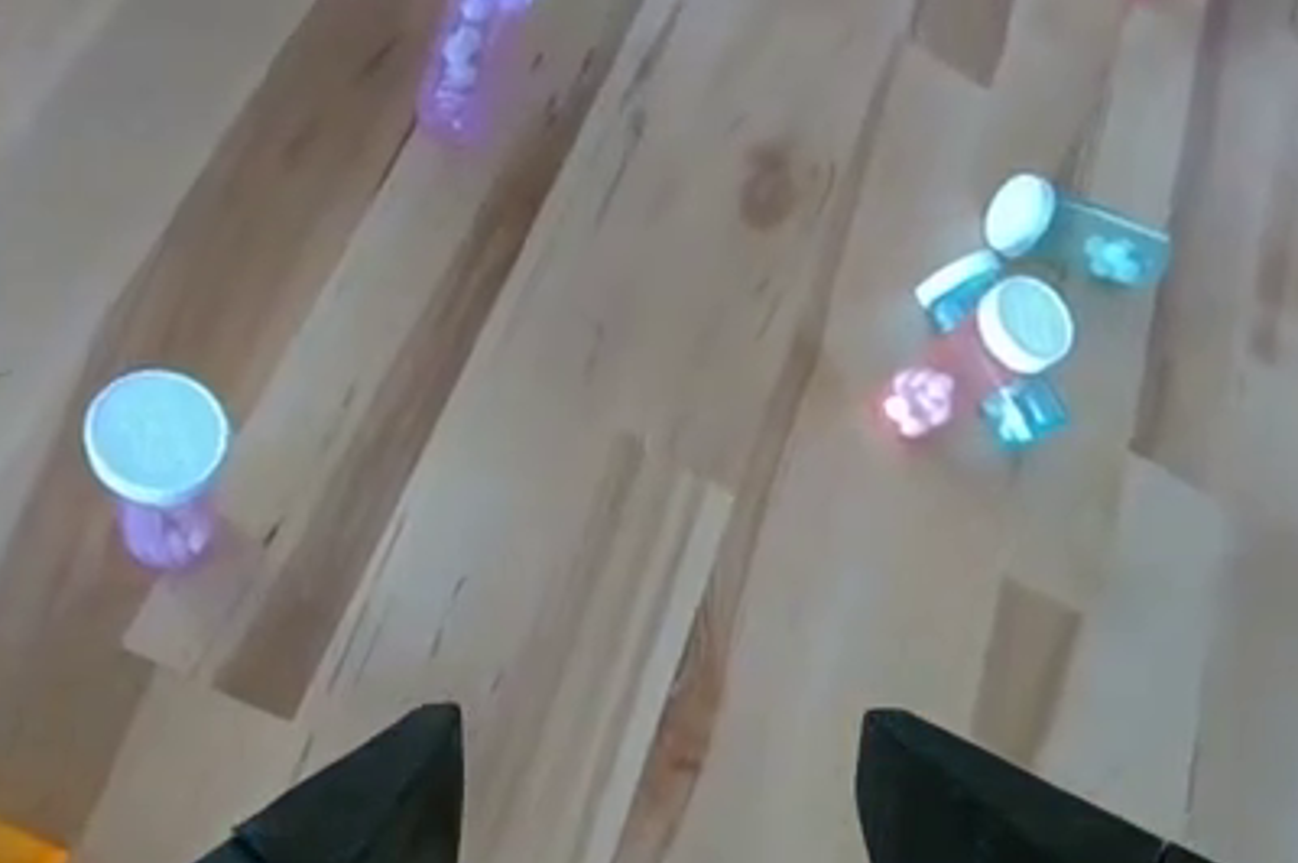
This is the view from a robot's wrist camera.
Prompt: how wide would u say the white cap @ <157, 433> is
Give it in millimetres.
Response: 26 millimetres

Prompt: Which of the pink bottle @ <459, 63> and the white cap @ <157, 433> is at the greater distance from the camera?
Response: the pink bottle

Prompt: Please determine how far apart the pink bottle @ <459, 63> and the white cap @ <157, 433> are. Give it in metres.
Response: 0.18 metres

